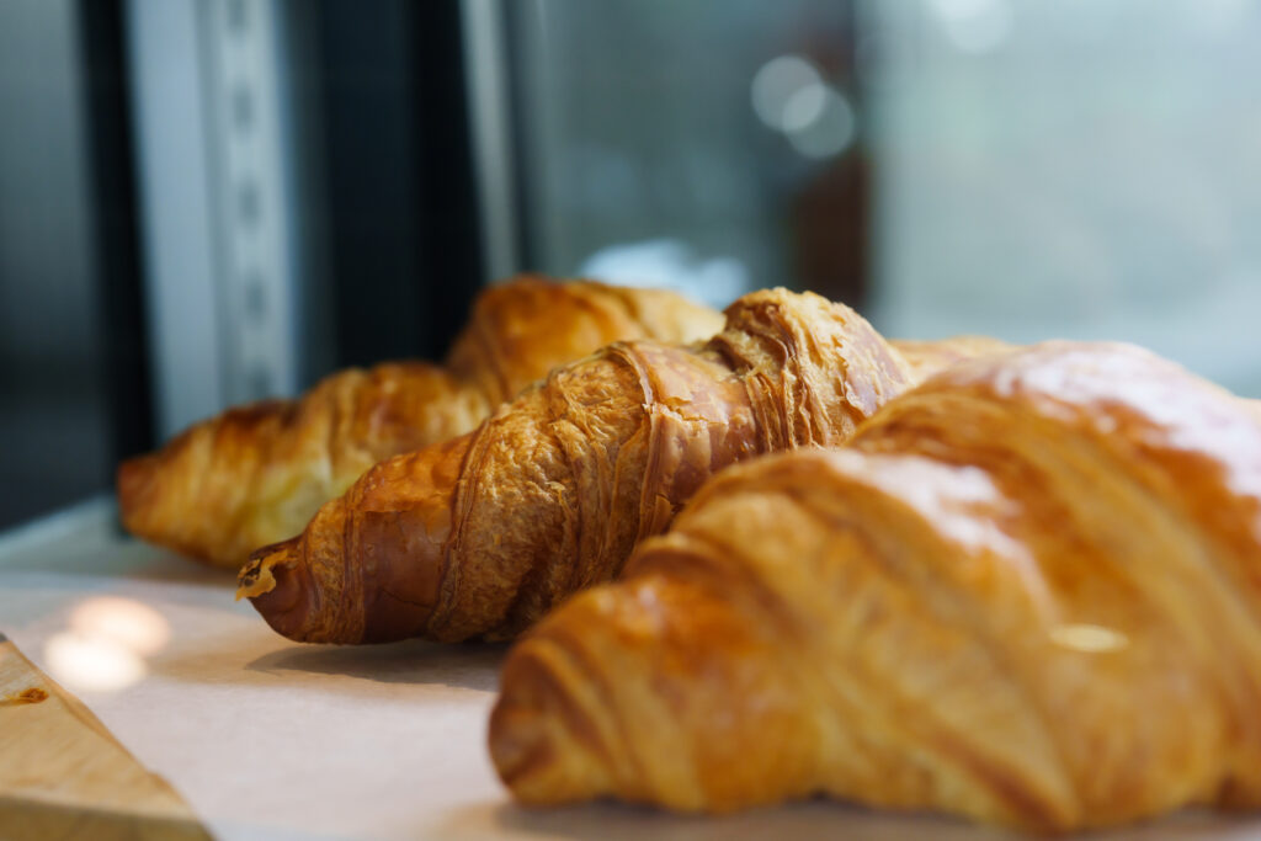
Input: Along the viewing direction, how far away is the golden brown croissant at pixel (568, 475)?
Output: Its depth is about 29.8 centimeters.
